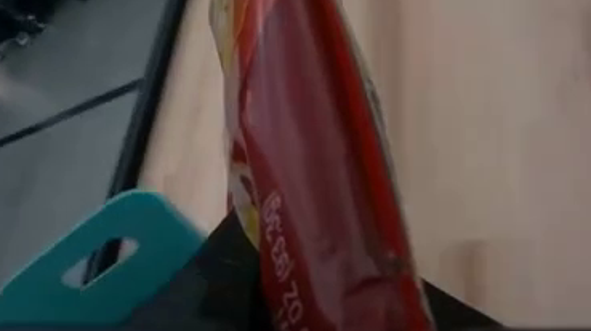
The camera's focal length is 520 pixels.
Question: How far into the scene is the point at column 389, row 325, counting from the camera? Answer in centimeters. Just the number.
Answer: 6.1

Question: From this vantage point, how far off is the point at column 436, row 48? Answer in centimeters. Just the number.
Answer: 37.0

Question: Need the farther of the point at column 274, row 32 and the point at column 32, row 31 from the camera.
Answer: point at column 32, row 31

Question: From the camera, how far is the point at column 454, row 120? Answer in centimeters. Just the number.
Answer: 33.7

